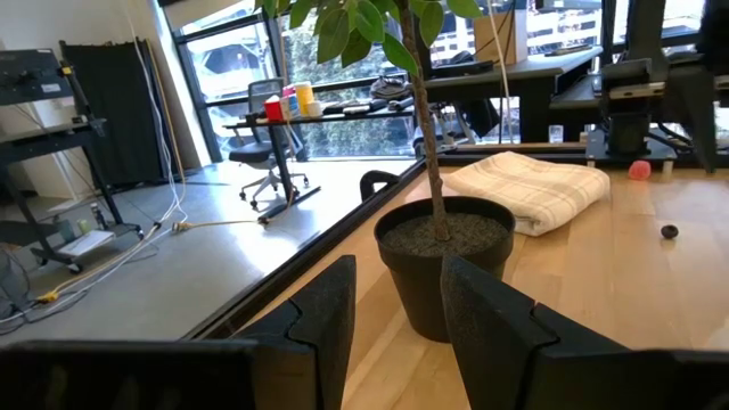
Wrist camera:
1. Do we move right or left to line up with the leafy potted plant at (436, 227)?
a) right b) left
a
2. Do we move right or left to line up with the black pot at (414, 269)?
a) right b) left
a
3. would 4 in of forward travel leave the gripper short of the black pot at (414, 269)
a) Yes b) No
a
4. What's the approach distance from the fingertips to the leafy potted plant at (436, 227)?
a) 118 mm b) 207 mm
b
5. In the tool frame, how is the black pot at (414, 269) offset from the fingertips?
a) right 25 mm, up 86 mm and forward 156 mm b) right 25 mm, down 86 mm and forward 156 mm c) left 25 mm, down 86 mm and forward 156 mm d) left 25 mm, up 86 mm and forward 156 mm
b
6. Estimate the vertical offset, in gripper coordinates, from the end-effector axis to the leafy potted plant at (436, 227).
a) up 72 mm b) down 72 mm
b
